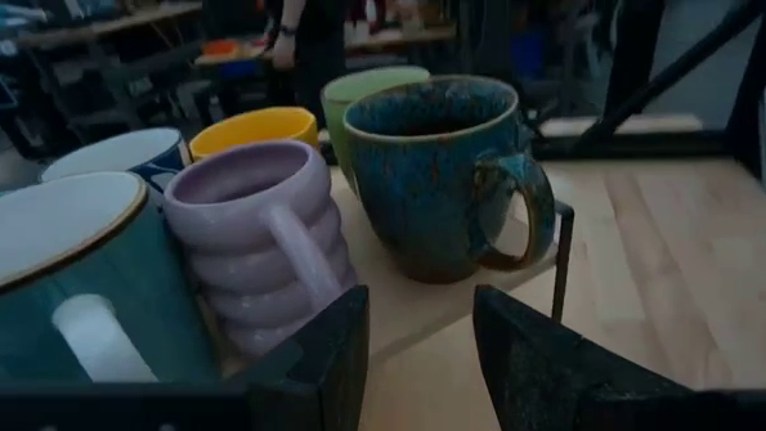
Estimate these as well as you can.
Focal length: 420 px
How far is the speckled teal mug near (434, 167) from the end of the gripper fingers (mm)? A rough figure will do. Just the number. Answer: 109
